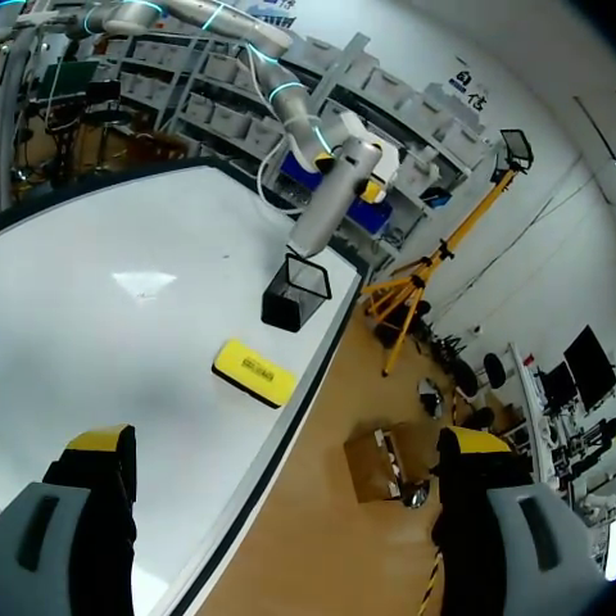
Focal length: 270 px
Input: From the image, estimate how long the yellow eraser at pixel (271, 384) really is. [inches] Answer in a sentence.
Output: Based on the photo, the length of the yellow eraser at pixel (271, 384) is estimated at 4 inches.
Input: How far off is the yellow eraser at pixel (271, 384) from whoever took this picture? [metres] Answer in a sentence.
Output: The yellow eraser at pixel (271, 384) appears at a camera distance of 0.35 metres.
